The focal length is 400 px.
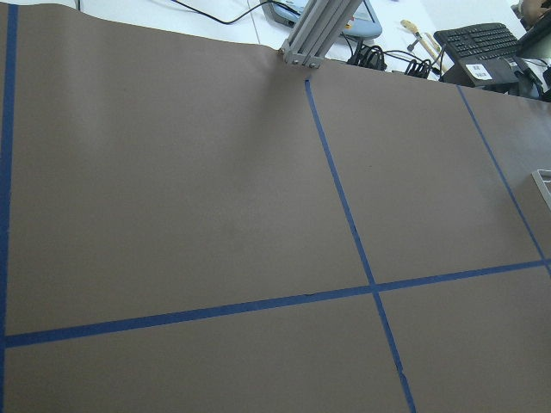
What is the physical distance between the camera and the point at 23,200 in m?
0.384

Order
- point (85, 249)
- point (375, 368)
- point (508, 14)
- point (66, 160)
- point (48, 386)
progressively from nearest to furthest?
1. point (48, 386)
2. point (85, 249)
3. point (66, 160)
4. point (375, 368)
5. point (508, 14)

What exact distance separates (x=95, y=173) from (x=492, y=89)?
99.8cm

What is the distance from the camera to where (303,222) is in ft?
1.688

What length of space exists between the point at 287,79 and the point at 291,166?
165 millimetres

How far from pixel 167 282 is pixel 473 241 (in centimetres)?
49.0

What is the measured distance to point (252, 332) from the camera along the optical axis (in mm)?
421

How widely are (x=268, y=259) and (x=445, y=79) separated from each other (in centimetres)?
81.5

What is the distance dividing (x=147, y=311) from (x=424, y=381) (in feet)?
1.101

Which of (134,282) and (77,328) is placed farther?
(134,282)

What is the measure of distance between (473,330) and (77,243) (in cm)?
51.3

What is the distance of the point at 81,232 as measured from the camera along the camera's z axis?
393 mm

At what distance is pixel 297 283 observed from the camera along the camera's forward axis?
0.470m

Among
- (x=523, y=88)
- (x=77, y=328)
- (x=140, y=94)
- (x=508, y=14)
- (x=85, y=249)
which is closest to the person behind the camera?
(x=77, y=328)

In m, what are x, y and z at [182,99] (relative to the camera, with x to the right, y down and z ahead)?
(-0.122, -0.142, 0.520)

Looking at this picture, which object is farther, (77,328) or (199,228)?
(199,228)

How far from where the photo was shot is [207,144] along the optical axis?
0.506 m

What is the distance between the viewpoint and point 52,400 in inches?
12.76

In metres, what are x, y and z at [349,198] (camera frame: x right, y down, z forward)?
(0.104, -0.015, 0.569)

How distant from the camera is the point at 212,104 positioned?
53.9cm

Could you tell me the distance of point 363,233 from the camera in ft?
1.802

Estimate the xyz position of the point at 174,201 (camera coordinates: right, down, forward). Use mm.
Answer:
(-114, -8, 451)
